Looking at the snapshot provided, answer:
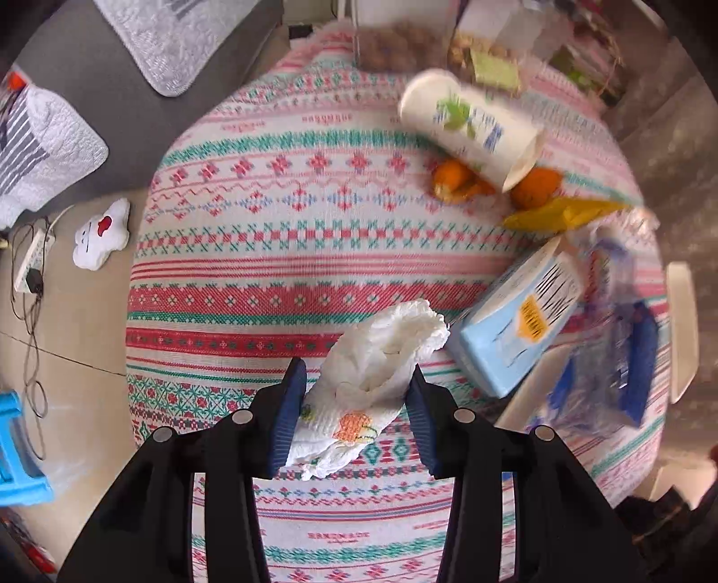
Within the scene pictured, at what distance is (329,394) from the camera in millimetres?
105

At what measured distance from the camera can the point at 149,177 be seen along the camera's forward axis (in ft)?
1.262

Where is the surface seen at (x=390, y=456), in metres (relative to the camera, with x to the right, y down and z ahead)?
(0.022, 0.094, 0.142)

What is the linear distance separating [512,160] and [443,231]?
0.217 feet

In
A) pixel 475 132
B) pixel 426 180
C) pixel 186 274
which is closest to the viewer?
pixel 475 132

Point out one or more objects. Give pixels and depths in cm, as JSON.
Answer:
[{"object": "patterned tablecloth", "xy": [269, 251], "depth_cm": 15.9}, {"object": "light blue box", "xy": [521, 323], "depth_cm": 13.0}, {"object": "crumpled white paper napkin", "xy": [373, 363], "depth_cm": 10.7}]

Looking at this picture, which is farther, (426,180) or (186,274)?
(426,180)

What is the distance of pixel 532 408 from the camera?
11.5cm

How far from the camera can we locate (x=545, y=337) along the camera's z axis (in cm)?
13.2

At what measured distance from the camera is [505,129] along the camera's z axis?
0.117 meters

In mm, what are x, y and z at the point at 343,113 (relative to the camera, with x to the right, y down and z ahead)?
(-8, -144, 183)

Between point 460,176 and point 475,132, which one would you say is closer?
point 475,132

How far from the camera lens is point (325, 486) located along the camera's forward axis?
136mm

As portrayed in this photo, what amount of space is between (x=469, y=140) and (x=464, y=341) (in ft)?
0.386

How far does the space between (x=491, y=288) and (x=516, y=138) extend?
94mm

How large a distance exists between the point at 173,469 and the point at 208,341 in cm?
10.5

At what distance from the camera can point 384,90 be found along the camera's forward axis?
192mm

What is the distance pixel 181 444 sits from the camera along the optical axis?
2.52 inches
